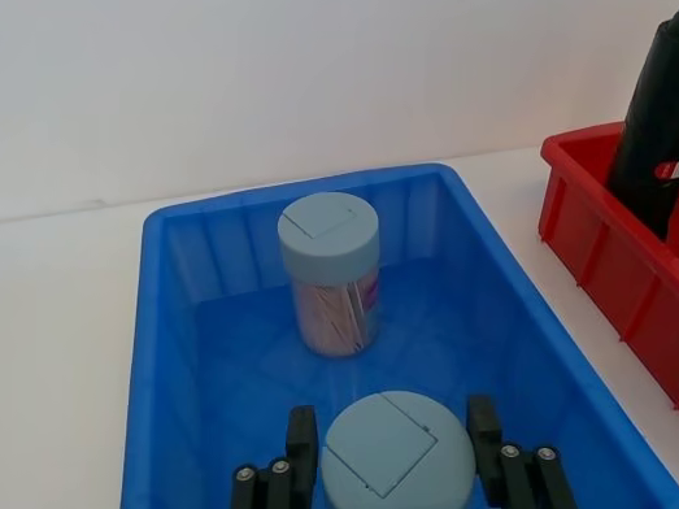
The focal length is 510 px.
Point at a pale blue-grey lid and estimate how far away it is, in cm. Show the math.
Position in the image: (330, 239)
Opposite edges: (279, 238), (378, 238)
Size in pixels = 378 - 279 = 99 px
Actual size ≈ 4.4 cm
Distance from the camera = focal length × actual size / size in pixels = 510 × 4.4 / 99 = 22.7 cm
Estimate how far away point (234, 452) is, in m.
0.241
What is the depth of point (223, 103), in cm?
36.0
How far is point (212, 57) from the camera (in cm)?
33.7
